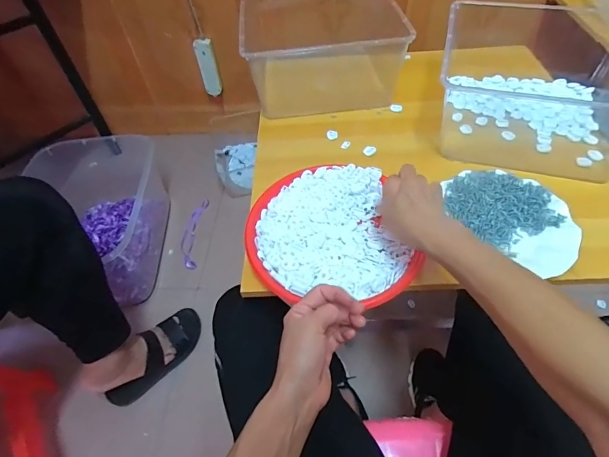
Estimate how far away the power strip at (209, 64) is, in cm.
124.1
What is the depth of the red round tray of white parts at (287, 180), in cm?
51.1
